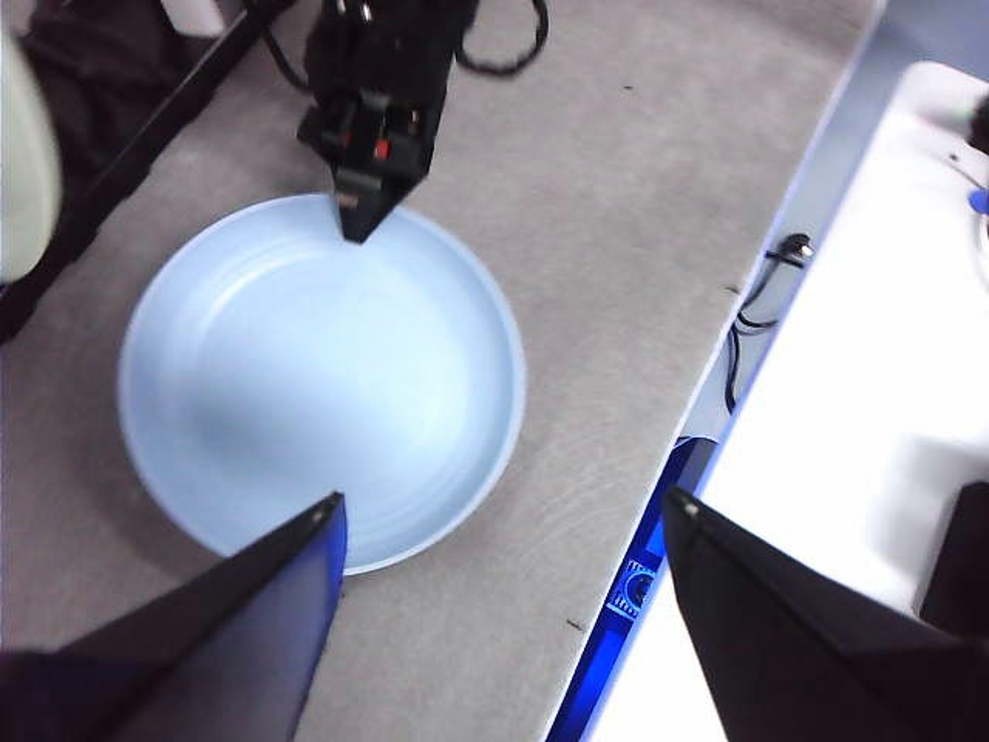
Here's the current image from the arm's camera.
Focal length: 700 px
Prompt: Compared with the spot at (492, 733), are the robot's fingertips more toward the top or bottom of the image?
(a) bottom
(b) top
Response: b

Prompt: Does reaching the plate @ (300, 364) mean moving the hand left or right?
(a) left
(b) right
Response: a

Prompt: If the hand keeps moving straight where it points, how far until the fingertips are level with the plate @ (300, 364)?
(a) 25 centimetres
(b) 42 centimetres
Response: a

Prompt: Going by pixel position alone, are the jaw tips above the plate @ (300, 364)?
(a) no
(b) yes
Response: a

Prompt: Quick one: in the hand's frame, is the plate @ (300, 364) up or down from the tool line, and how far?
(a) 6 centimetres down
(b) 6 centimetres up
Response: a

